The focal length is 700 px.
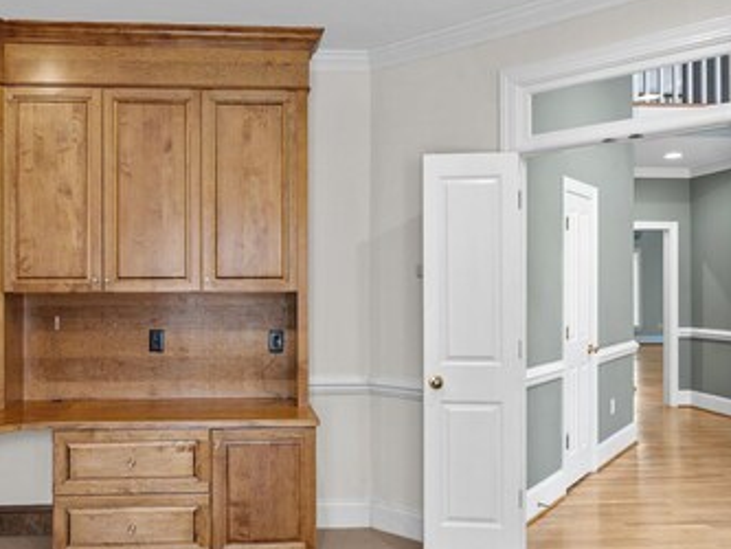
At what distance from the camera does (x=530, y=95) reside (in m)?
3.61

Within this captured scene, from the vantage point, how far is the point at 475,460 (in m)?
3.52

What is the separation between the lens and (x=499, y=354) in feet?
11.5

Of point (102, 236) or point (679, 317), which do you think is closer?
point (102, 236)

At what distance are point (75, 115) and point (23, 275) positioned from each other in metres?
0.85

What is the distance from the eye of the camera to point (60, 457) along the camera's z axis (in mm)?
3077

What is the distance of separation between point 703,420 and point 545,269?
13.5 ft

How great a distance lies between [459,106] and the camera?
3.78 m

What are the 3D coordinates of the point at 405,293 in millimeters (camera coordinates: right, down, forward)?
(203, 107, 3914)

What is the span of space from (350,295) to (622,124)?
1.63m

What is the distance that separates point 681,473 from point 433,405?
2.86 meters

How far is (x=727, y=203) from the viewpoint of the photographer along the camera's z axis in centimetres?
821

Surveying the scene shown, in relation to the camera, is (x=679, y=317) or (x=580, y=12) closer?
(x=580, y=12)

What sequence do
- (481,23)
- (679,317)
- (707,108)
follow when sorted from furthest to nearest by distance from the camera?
1. (679,317)
2. (481,23)
3. (707,108)

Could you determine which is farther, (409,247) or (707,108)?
(409,247)

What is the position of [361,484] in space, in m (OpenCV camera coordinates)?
(-0.04, 1.22, 4.03)

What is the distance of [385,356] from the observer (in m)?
3.97

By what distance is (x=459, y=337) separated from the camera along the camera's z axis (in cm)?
352

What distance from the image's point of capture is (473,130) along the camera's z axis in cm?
375

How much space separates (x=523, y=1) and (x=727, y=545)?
3001mm

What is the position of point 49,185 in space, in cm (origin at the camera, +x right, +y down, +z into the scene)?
(-159, -45, 334)

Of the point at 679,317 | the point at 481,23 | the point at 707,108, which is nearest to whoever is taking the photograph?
the point at 707,108

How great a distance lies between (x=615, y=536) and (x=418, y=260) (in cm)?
189
